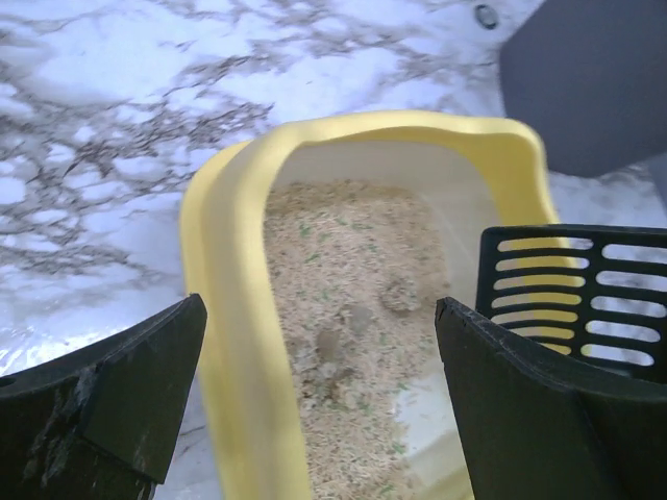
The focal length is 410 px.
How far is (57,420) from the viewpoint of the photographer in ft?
0.237

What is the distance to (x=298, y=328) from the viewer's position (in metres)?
0.324

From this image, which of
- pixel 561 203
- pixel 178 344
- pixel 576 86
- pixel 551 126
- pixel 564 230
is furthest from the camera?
pixel 561 203

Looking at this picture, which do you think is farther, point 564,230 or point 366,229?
point 366,229

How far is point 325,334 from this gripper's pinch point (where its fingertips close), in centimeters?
19.2

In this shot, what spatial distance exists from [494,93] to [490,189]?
0.800 ft

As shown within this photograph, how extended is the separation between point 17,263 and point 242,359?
19.3cm

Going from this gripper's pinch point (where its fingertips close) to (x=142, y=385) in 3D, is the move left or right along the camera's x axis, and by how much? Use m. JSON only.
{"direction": "left", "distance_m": 0.043}

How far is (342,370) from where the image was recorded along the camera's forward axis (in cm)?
33.9

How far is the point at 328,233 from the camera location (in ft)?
1.152

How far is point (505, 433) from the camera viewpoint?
0.290ft

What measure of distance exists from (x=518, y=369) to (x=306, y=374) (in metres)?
0.257

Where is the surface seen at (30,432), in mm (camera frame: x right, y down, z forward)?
(-50, 29, 66)

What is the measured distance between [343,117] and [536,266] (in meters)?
0.142

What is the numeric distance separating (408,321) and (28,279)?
11.87 inches

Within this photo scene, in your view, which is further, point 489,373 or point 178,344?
point 178,344

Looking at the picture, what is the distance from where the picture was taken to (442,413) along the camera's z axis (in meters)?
0.381

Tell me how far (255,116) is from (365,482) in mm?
336

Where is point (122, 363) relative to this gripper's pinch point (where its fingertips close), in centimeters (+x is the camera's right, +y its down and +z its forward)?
(-4.3, 0.6, -5.5)

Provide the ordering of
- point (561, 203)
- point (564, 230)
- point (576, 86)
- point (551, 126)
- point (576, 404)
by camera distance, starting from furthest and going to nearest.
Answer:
point (561, 203) > point (551, 126) > point (576, 86) > point (564, 230) > point (576, 404)

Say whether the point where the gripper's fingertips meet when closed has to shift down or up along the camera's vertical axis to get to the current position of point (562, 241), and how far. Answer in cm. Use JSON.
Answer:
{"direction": "up", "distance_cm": 2.6}

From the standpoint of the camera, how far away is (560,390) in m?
0.067

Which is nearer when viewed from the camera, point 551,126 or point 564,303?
point 564,303

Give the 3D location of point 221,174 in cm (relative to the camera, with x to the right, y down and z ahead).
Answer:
(-6.8, -4.8, 24.2)

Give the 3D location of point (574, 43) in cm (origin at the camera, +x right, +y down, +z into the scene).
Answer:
(25.8, -22.9, 43.7)

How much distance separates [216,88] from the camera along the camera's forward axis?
0.375 metres

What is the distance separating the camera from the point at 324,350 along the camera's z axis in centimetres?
33.3
